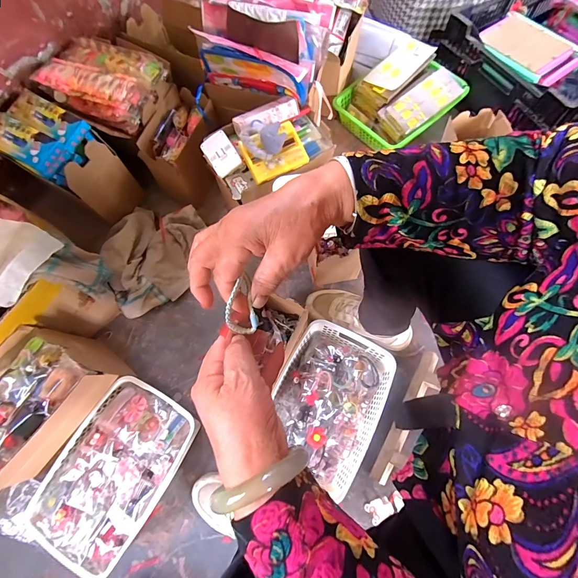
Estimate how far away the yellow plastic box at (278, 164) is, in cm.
64.2
